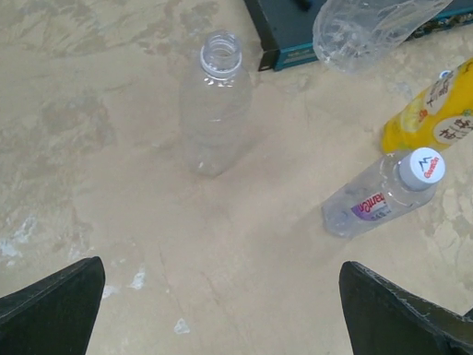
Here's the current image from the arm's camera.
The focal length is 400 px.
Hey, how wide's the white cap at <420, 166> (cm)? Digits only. 3.6
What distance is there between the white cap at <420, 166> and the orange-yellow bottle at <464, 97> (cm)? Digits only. 12.5
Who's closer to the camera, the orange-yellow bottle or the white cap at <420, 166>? white cap
